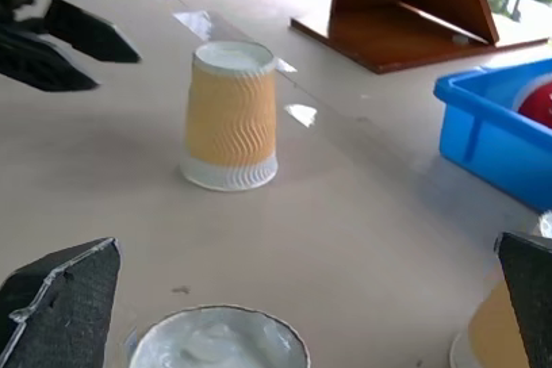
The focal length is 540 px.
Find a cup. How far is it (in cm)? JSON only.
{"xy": [232, 95], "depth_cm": 33.3}
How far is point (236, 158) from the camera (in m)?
0.354
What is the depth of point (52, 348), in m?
0.072
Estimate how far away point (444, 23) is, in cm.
69.4
